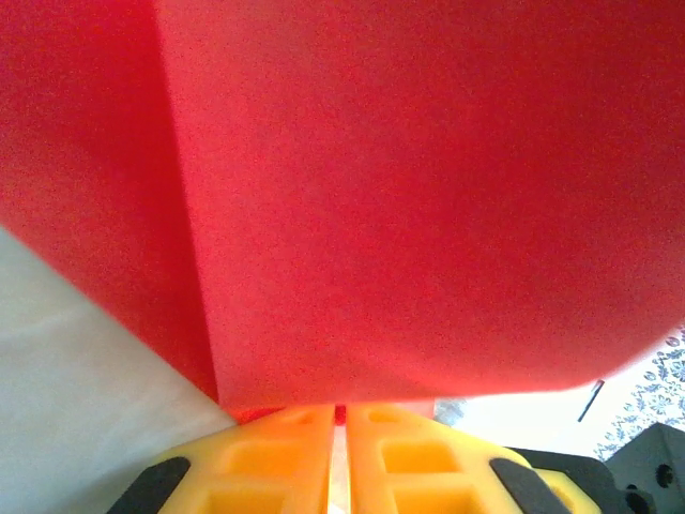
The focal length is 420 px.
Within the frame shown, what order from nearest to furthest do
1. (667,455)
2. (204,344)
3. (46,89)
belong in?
1. (46,89)
2. (204,344)
3. (667,455)

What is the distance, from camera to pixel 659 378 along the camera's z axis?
563 millimetres

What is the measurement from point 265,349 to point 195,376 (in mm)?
11

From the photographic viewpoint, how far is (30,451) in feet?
0.17

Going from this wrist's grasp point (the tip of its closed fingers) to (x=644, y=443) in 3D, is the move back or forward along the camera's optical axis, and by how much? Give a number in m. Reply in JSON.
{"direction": "forward", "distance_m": 0.034}

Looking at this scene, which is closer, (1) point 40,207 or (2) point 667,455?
(1) point 40,207

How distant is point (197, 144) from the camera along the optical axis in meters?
0.05

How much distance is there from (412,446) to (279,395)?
0.079 ft

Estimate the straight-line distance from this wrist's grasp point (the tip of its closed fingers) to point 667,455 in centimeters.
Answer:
9.7

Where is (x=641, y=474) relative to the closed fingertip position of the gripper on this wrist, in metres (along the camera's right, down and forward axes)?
(0.090, 0.029, 0.029)

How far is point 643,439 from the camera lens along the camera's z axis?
129 mm

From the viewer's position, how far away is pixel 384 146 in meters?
0.06

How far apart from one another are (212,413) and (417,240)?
0.144ft

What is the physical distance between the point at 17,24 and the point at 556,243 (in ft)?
0.24

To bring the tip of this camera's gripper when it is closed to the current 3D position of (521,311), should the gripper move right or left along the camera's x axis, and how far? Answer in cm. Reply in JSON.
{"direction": "right", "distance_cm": 3.1}

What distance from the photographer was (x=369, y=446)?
0.224 ft

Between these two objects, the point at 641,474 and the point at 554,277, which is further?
the point at 641,474

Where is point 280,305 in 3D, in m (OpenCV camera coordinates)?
(-0.008, 0.007, 0.064)

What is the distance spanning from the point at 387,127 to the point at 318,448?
50 millimetres

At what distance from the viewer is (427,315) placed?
0.07 meters

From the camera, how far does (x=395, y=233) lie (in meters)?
0.06

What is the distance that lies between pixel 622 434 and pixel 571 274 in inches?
28.11

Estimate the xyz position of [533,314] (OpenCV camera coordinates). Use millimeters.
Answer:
(34, 9, 71)

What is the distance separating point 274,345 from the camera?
6.7cm

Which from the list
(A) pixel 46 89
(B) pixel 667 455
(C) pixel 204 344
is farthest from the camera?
(B) pixel 667 455

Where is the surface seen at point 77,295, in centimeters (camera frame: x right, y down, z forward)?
(-2.9, 0.4, 4.6)
